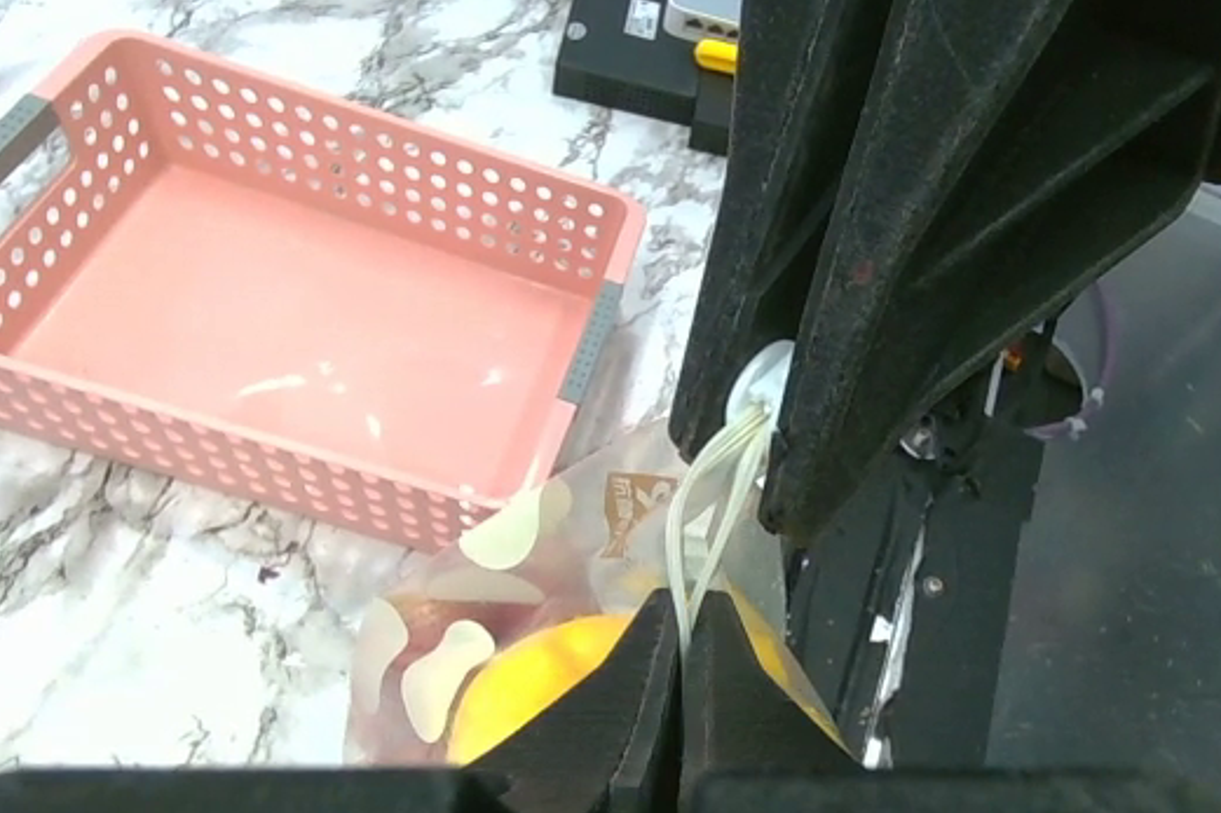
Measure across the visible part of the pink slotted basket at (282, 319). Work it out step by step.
Physical size ~ 28.9 cm
Edge pixels: (22, 213), (578, 397)
Size in the image = sqrt((578 - 22)**2 + (397 - 213)**2) = 586 px
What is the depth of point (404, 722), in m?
0.198
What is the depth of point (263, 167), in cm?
52.2
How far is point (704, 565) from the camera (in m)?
0.129
